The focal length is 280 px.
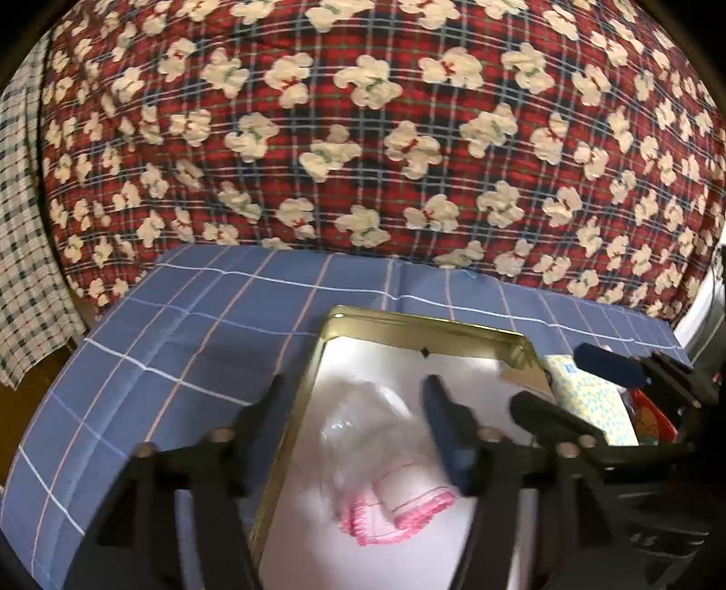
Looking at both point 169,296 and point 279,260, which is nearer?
point 169,296

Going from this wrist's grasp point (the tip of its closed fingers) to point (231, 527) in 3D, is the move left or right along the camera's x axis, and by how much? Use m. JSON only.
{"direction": "left", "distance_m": 0.025}

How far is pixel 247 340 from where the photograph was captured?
27.2 centimetres

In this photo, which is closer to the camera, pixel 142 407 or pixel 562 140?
pixel 142 407

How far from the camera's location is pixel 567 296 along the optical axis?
0.40m

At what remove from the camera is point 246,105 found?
26.3 centimetres

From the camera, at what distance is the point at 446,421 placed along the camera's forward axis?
0.09 meters

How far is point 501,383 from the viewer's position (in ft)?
0.77

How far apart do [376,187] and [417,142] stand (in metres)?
0.08

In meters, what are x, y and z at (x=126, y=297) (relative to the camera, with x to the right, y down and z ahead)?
(-0.333, -0.019, 0.303)

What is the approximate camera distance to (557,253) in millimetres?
369

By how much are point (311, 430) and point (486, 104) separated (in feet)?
1.28

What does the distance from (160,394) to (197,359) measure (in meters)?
0.05

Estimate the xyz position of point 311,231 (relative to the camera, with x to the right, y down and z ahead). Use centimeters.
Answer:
(-6.5, -11.7, 39.7)

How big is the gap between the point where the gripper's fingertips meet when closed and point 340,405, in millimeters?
90

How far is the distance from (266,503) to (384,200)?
0.35 m

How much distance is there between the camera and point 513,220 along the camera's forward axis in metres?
0.34

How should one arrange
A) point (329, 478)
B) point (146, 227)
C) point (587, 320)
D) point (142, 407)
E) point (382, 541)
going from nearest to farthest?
point (382, 541) < point (329, 478) < point (142, 407) < point (587, 320) < point (146, 227)

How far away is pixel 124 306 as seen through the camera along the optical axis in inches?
11.33

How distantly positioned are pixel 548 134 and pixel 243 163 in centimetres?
41.8

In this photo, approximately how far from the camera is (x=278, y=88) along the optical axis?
0.817 ft

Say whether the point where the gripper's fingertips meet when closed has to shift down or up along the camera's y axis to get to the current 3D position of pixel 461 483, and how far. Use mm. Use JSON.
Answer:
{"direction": "down", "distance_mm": 17}

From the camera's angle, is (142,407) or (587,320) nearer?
(142,407)

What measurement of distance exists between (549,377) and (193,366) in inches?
13.07

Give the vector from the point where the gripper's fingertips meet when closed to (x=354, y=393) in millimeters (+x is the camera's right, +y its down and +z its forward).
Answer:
(0, 32, 86)

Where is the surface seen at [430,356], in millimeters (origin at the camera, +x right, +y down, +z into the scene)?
(74, 45, 262)

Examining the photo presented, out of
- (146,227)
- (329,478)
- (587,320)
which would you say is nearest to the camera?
(329,478)
